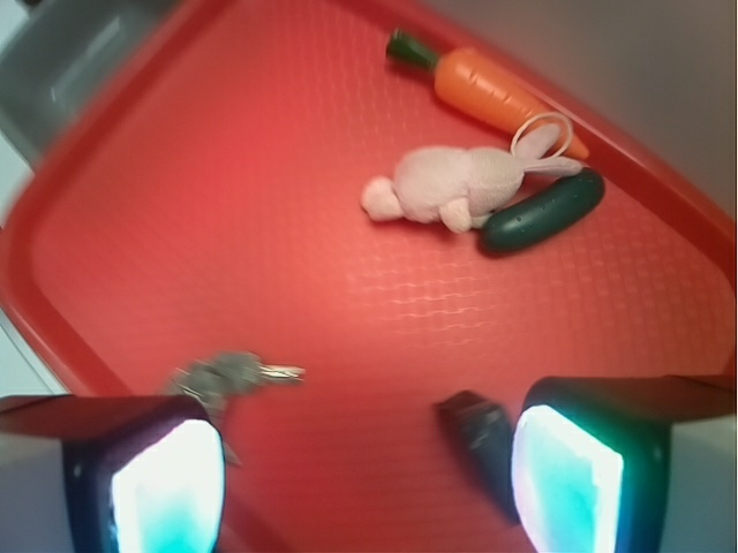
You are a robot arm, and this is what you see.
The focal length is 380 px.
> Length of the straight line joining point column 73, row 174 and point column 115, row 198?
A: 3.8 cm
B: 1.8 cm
A: 3.8 cm
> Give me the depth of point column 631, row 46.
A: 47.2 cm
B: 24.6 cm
B: 24.6 cm
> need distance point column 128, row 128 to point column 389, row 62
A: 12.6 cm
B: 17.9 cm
B: 17.9 cm
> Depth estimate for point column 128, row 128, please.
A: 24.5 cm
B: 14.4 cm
A: 24.5 cm
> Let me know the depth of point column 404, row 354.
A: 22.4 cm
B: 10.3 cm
A: 22.4 cm
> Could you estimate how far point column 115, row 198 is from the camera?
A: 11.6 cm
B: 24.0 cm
B: 24.0 cm
